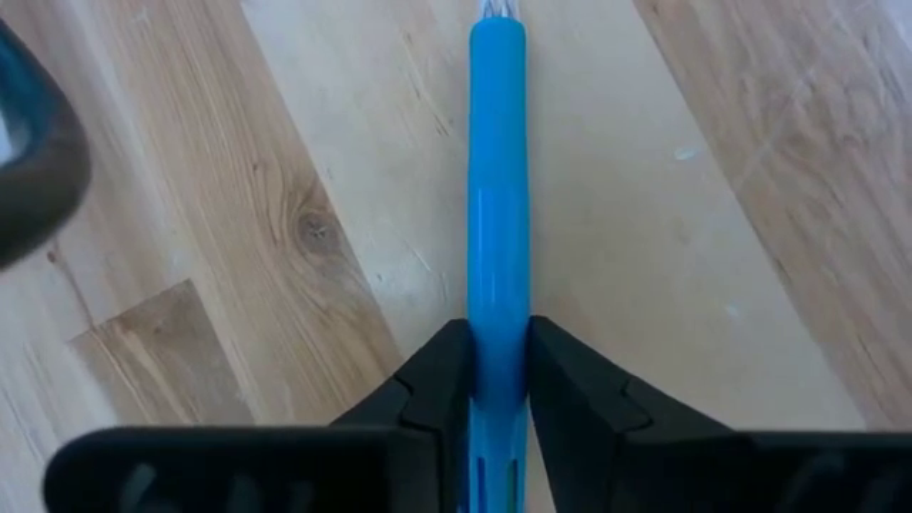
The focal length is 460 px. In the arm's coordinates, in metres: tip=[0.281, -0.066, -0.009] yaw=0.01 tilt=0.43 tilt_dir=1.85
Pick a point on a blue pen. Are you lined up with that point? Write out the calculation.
Blue pen: pixel (498, 185)
Spot straight below the gripper: (502, 342)
Gap right in the picture ≈ 0.000 m
Gap up in the picture ≈ 0.035 m
Picture right, in the arm's axes = (cos(yaw), sin(yaw)) = (cos(0.01), sin(0.01)) = (1.000, 0.010)
Picture up, in the arm's axes = (-sin(yaw), cos(yaw)) = (-0.010, 1.000)
Move = gap right × picture right + gap up × picture up = 0.000 × (1.000, 0.010) + 0.035 × (-0.010, 1.000) = (0.000, 0.035) m
Target = tip + move = (0.281, -0.066) + (0.000, 0.035) = (0.281, -0.031) m
Length of the move = √(0.000² + 0.035²) = 0.035 m
Lined up (within 0.02 m)? 0.035 ≥ 0.02, so no
